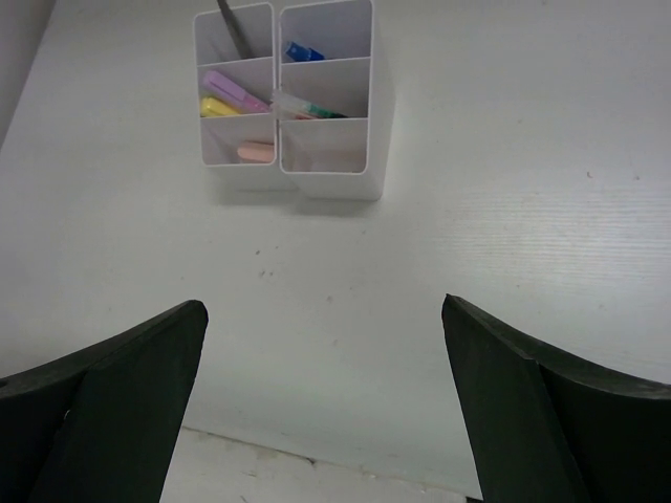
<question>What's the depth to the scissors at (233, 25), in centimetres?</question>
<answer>43.2</answer>
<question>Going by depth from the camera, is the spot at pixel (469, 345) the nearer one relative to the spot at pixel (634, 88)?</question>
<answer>Yep</answer>
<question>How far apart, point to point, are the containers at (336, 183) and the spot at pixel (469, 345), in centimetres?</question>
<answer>33.1</answer>
